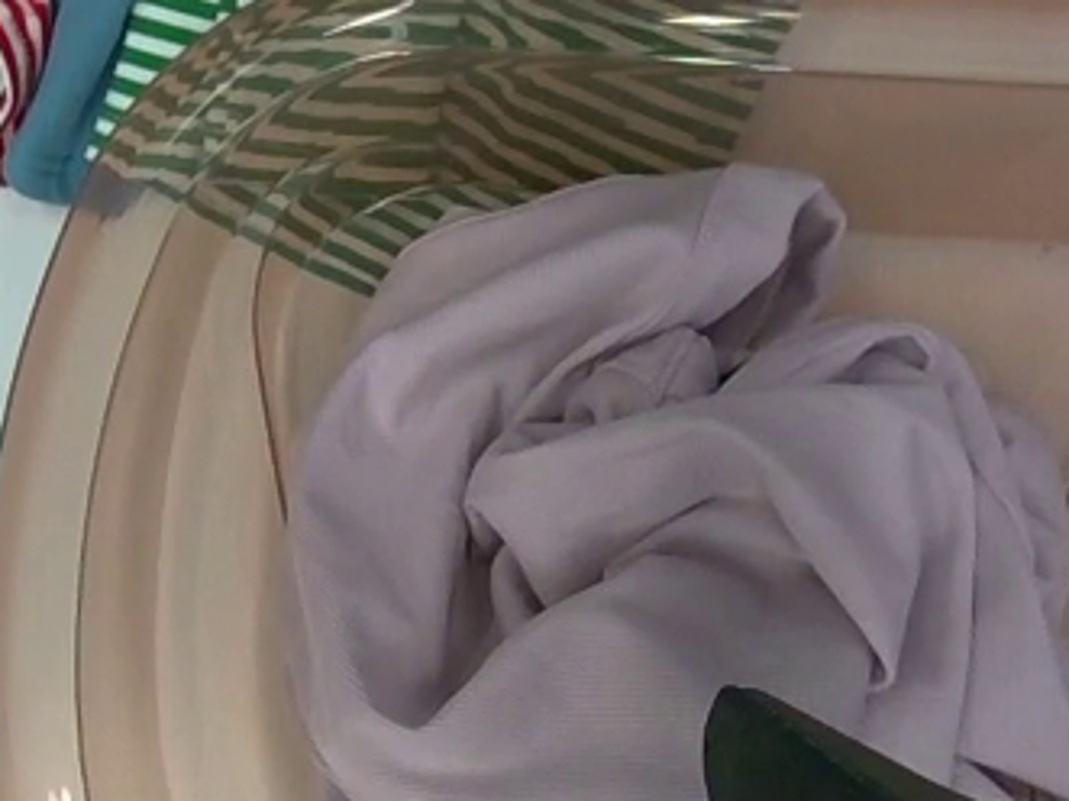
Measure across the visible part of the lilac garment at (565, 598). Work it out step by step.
True size ~ 22.3 cm
Edges: (295, 670), (1054, 470)
Size in the image = sqrt((1054 - 295)**2 + (670 - 470)**2) = 785 px
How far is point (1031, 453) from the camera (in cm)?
36.0
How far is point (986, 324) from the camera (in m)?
0.39
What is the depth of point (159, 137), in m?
0.34
